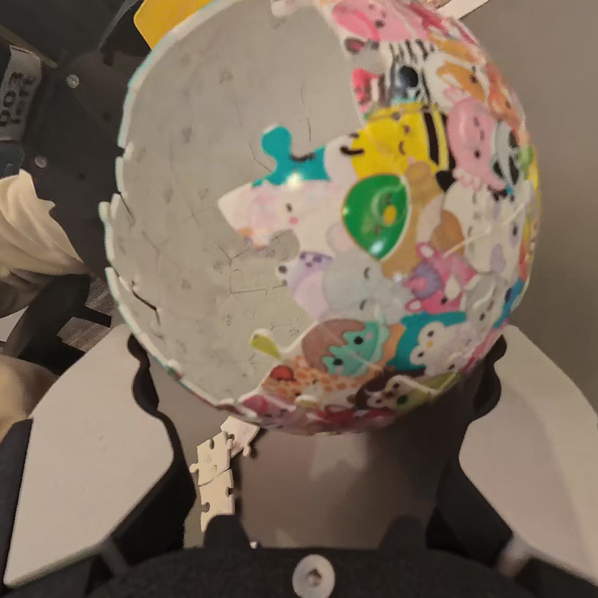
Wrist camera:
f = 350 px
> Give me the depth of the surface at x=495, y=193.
6.5 cm.
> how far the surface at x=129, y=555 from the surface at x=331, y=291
5.8 cm.
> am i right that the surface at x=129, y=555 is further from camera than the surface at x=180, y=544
No.
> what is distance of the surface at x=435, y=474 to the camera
12.9 cm.
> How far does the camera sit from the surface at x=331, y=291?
6.1 cm.
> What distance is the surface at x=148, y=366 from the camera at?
9.8 cm.
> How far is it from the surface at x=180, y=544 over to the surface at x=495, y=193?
22.8 cm.
